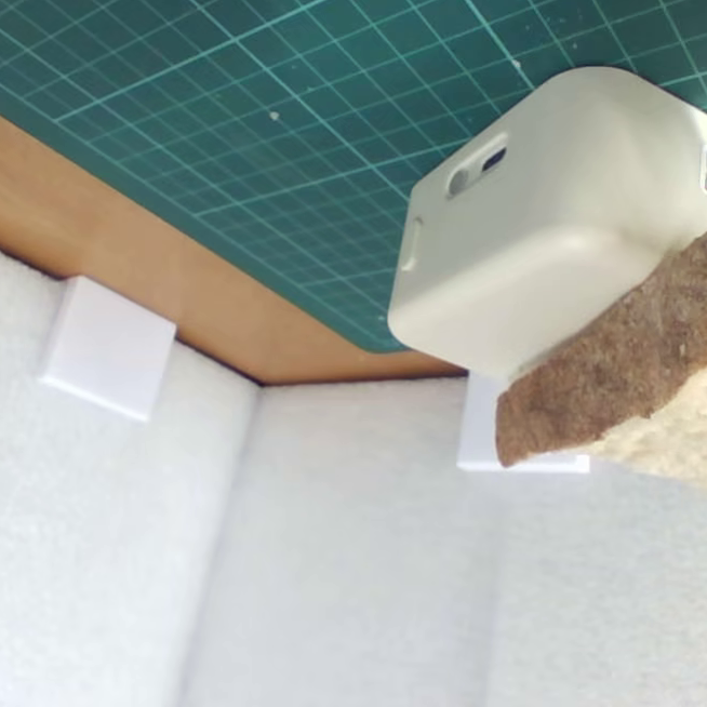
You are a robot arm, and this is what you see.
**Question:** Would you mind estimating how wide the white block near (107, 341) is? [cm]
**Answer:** 7.7 cm

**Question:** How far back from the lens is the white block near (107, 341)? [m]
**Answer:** 0.492 m

